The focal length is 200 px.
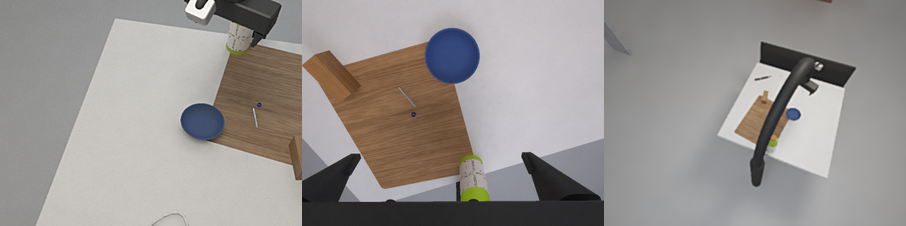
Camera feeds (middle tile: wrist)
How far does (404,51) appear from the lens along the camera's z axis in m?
0.384

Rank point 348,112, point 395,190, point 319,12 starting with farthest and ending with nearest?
point 395,190
point 348,112
point 319,12

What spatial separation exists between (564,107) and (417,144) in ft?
1.170

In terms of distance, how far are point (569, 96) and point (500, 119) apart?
0.156 metres

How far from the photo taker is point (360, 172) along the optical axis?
1.735 ft

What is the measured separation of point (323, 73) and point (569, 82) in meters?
0.487

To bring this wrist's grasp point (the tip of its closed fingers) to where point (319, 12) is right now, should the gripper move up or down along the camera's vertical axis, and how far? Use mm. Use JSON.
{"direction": "up", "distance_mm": 210}

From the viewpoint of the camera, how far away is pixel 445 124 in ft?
1.510

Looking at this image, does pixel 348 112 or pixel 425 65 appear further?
pixel 348 112

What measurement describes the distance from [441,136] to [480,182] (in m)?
0.140

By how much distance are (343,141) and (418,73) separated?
0.263m

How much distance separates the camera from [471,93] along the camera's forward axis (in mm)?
425

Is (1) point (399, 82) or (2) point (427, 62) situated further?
(1) point (399, 82)

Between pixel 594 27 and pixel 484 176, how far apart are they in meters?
0.374

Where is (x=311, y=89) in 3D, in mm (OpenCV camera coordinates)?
(-306, -50, 421)

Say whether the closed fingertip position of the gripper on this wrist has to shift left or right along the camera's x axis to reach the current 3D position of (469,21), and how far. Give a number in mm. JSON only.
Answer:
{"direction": "right", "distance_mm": 39}

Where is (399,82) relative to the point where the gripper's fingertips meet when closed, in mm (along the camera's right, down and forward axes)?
(-105, -92, 284)

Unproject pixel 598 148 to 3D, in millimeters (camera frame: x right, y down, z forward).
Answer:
(962, 236, 1292)

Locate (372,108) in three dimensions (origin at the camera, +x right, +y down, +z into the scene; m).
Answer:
(-0.180, -0.011, 0.441)

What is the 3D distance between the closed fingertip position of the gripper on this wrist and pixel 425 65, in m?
0.299

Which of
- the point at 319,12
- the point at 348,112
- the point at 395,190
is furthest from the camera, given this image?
the point at 395,190

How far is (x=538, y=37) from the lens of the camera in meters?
0.373

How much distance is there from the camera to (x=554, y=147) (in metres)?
0.492

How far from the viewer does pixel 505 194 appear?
1.490 m

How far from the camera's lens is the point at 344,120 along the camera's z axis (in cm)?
45.6

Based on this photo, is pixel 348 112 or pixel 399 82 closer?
pixel 399 82

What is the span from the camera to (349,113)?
44.8 centimetres
